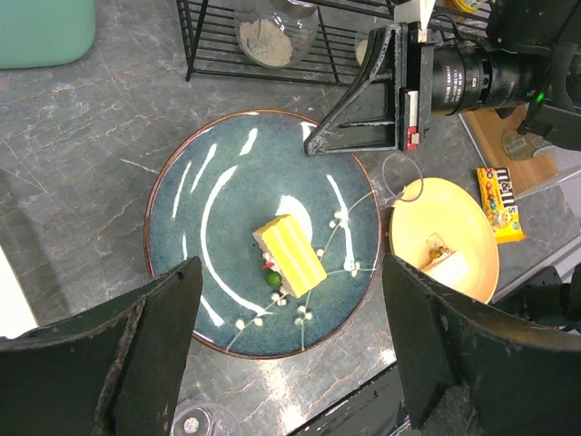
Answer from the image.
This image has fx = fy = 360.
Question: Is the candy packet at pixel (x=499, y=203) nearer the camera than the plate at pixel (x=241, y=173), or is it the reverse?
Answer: Comparing the candy packet at pixel (x=499, y=203) and the plate at pixel (x=241, y=173), the smaller distance from the camera belongs to the plate.

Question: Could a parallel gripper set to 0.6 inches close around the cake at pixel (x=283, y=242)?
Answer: no

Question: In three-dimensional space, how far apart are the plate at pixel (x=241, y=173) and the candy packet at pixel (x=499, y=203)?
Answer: The distance of the plate at pixel (x=241, y=173) from the candy packet at pixel (x=499, y=203) is about 18.5 inches.

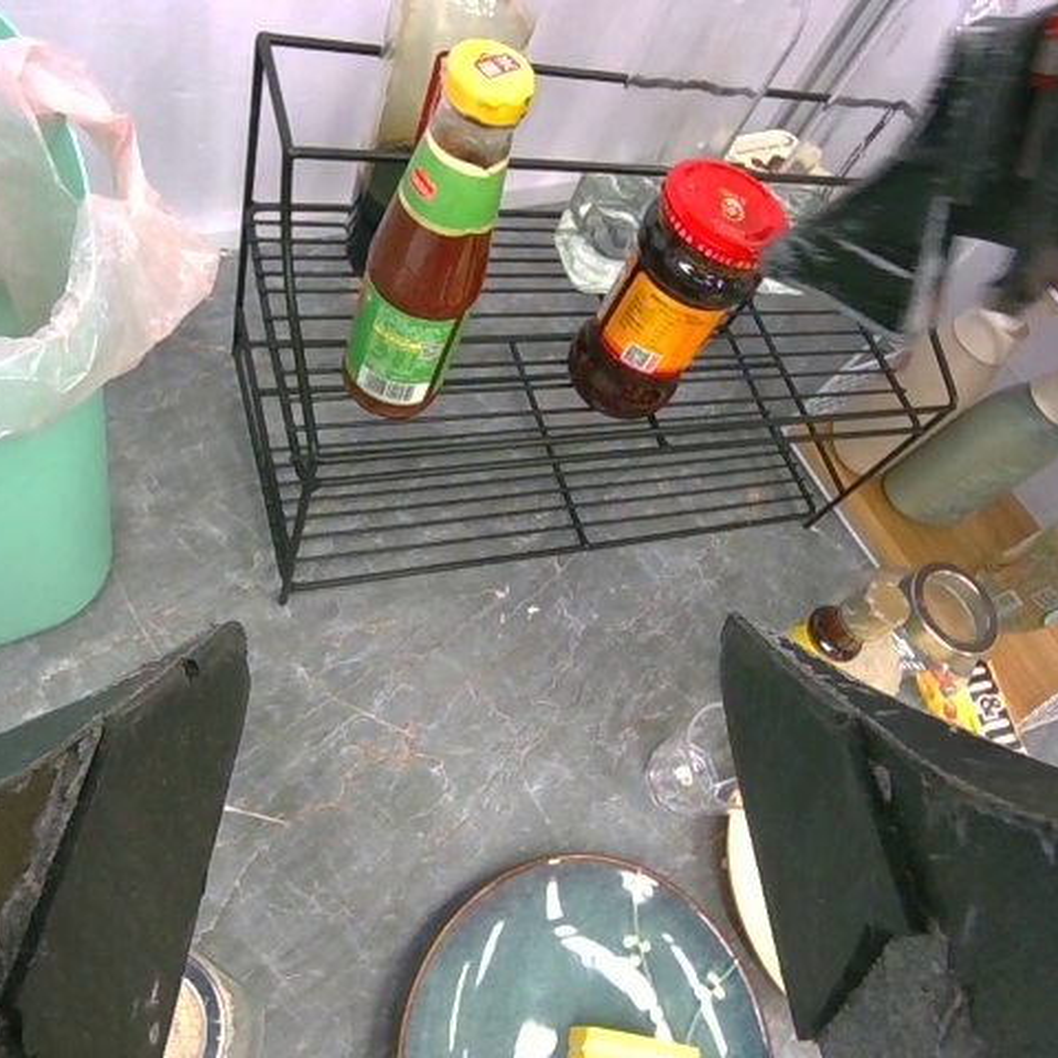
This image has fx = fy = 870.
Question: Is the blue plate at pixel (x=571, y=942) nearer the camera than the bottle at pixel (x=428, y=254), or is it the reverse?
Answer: Comparing the blue plate at pixel (x=571, y=942) and the bottle at pixel (x=428, y=254), the smaller distance from the camera belongs to the bottle.

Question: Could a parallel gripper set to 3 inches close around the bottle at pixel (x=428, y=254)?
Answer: yes

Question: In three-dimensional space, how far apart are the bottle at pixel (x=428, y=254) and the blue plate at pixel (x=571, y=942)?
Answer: The distance of the bottle at pixel (x=428, y=254) from the blue plate at pixel (x=571, y=942) is about 14.9 inches.

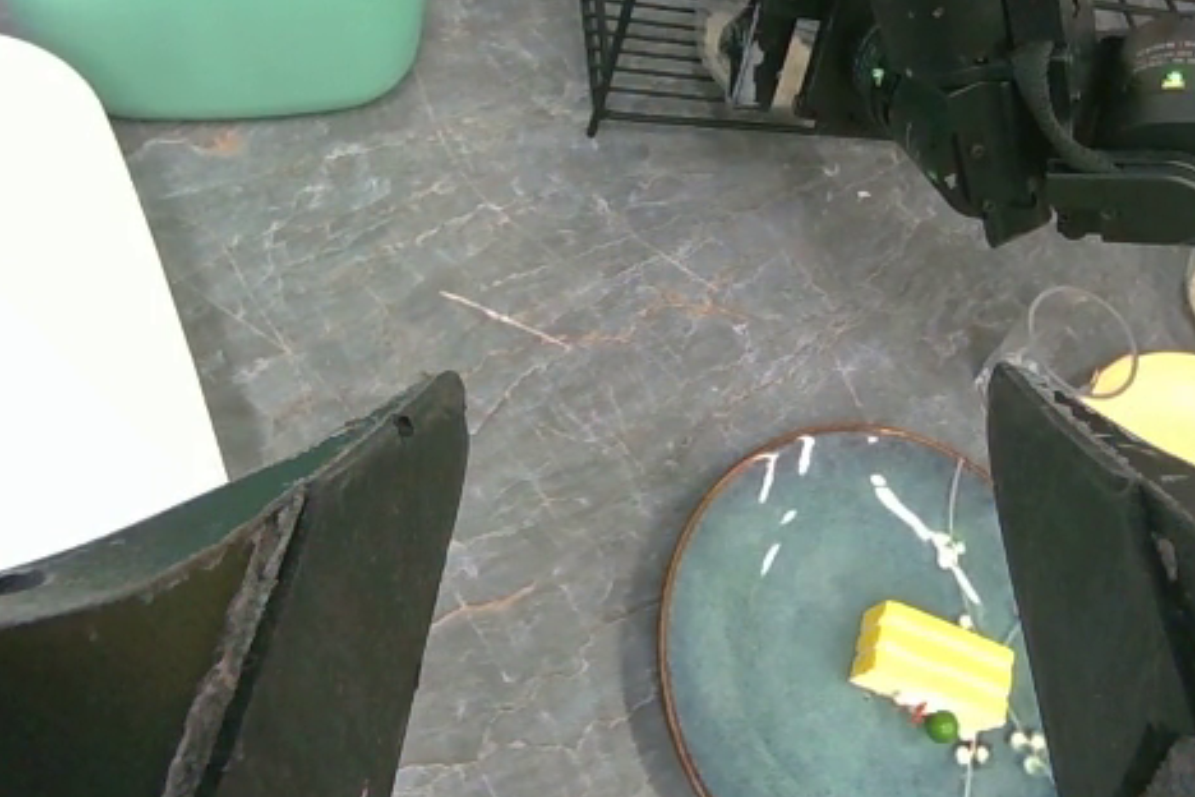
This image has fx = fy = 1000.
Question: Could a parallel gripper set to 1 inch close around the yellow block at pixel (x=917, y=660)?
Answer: no

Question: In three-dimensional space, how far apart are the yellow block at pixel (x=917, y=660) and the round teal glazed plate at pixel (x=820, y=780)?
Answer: The distance of the yellow block at pixel (x=917, y=660) from the round teal glazed plate at pixel (x=820, y=780) is about 2.6 inches.

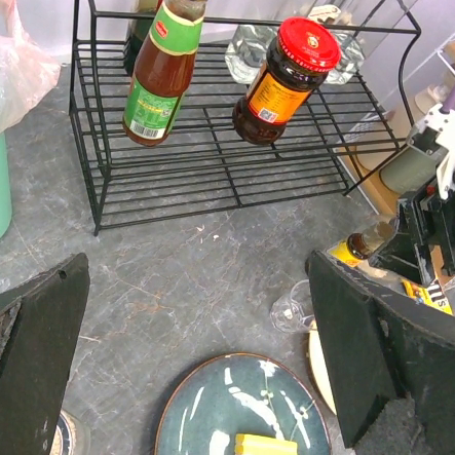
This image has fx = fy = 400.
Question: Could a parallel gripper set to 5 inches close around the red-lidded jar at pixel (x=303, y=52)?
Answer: yes

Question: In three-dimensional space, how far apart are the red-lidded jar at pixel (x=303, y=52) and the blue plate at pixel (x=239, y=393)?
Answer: The distance of the red-lidded jar at pixel (x=303, y=52) from the blue plate at pixel (x=239, y=393) is about 15.2 inches.

